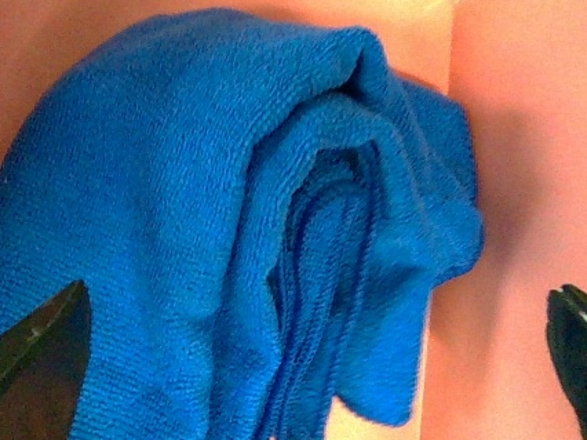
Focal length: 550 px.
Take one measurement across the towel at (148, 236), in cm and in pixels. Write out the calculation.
Actual size: about 16.6 cm
Edges: (1, 168), (420, 364)
Size in pixels = sqrt((420 - 1)^2 + (364 - 168)^2) = 463 px
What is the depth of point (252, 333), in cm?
17.2
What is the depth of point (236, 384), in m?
0.176
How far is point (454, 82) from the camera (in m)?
0.258
